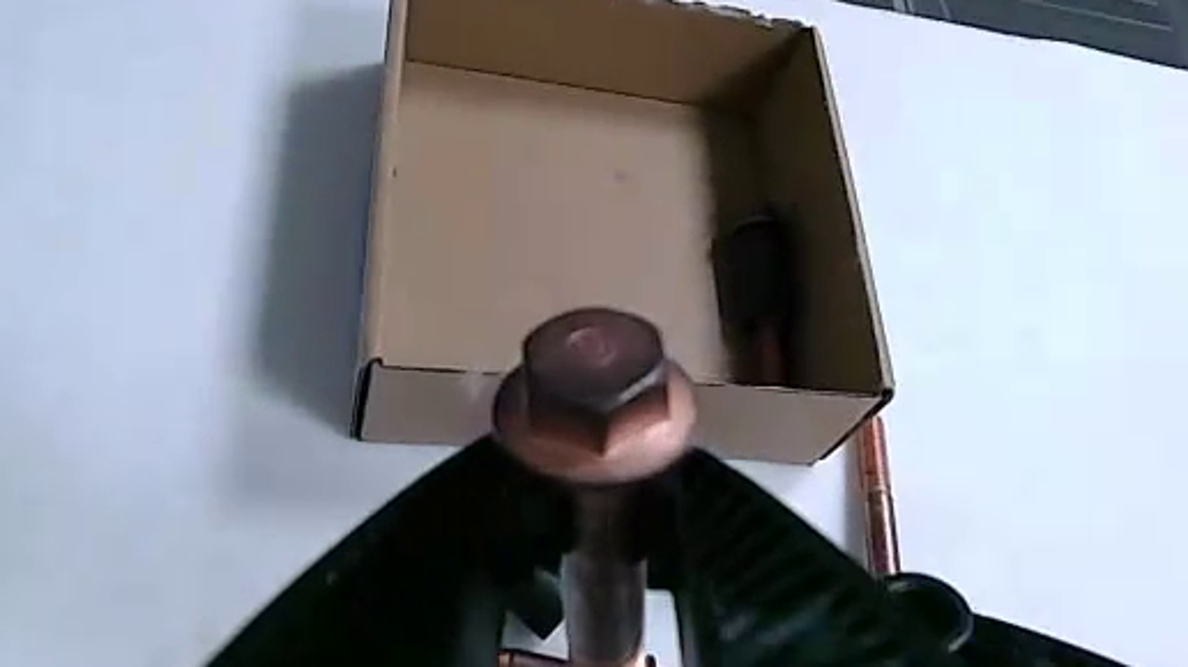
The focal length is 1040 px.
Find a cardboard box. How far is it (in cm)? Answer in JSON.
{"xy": [532, 196], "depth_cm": 37.0}
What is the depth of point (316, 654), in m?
0.089
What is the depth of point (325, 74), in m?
0.376
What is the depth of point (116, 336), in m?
0.302
